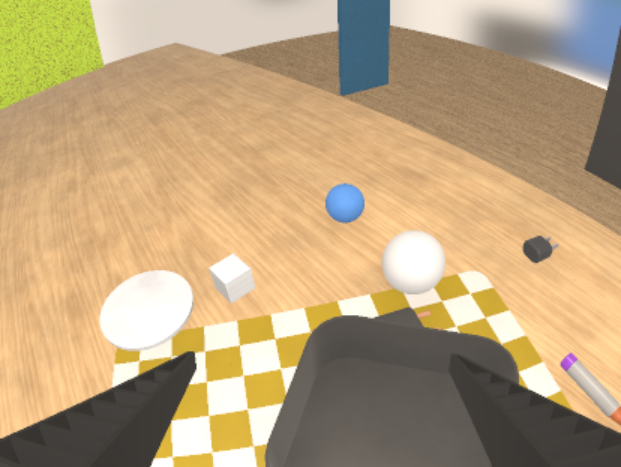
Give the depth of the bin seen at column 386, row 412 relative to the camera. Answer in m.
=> Somewhere near 0.26 metres.
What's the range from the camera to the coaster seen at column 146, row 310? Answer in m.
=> I'd say 0.34 metres.
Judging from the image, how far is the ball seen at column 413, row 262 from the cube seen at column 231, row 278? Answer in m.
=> It's about 0.16 metres.
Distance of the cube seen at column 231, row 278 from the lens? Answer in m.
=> It's 0.34 metres away.
